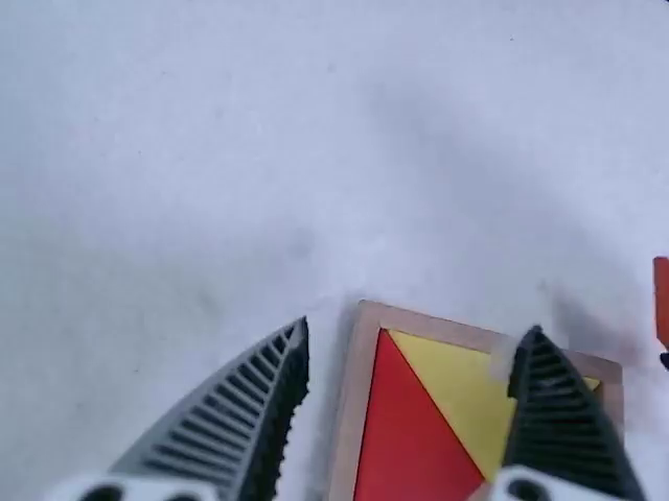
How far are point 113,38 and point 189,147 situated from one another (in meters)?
0.060

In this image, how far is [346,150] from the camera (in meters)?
0.212

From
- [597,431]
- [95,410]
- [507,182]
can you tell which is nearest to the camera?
[597,431]

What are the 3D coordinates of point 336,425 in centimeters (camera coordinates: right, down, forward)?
(0.0, 6.4, 17.4)

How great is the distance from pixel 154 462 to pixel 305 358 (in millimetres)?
48

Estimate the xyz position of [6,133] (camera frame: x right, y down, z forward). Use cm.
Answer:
(-12.6, -4.6, 18.2)

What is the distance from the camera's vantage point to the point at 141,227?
182 millimetres

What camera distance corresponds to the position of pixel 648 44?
277mm

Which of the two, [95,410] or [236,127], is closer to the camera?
[95,410]

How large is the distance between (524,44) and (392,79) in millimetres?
83

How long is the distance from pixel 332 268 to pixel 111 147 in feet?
0.331

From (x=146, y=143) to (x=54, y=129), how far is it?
3.4cm

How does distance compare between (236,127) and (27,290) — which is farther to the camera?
(236,127)

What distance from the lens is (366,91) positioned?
8.81 inches

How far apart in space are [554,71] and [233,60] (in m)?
0.168

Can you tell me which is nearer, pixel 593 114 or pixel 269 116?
pixel 269 116

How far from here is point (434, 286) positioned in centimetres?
20.1

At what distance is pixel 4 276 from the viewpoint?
167mm

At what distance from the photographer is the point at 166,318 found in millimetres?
174

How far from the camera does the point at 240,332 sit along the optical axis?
7.02 inches

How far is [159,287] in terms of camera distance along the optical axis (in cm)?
17.7

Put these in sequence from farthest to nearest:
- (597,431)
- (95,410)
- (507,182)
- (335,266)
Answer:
(507,182)
(335,266)
(95,410)
(597,431)

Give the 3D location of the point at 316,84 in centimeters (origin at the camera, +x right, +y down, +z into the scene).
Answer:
(-0.9, -7.7, 21.9)
